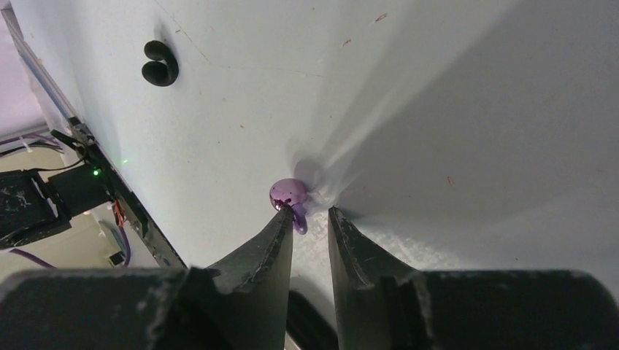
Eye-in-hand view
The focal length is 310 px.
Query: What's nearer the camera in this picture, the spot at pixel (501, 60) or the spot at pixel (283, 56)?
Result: The spot at pixel (501, 60)
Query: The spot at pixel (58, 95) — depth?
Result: 47.1 cm
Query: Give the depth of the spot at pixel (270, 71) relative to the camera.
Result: 13.7 cm
